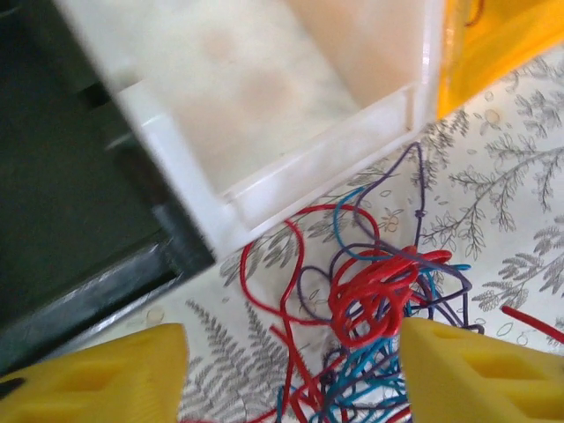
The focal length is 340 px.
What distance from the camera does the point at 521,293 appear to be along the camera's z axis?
0.617 ft

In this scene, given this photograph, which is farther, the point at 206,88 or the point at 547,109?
the point at 547,109

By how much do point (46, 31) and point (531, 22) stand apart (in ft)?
0.673

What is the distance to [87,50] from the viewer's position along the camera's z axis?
9.8cm

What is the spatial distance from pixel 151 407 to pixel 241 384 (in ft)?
0.327

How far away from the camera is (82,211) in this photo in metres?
0.163

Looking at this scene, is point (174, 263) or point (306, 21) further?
point (306, 21)

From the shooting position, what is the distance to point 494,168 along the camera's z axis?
200 mm

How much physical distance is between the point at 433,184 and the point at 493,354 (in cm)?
13.6

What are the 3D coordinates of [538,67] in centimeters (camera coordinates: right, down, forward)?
(16.2, -9.3, 21.7)

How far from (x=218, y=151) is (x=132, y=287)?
0.081 m

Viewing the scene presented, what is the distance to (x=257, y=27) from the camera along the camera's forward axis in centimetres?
19.3

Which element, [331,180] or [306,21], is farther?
[306,21]

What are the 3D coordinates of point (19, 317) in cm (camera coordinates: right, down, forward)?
(-9.0, 3.6, 11.6)

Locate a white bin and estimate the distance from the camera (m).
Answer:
(263, 107), 0.185 m

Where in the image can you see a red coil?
(382,292)

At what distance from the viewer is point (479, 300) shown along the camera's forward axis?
184mm

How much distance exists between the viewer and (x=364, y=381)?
0.546 feet

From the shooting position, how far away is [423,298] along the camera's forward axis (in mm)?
176
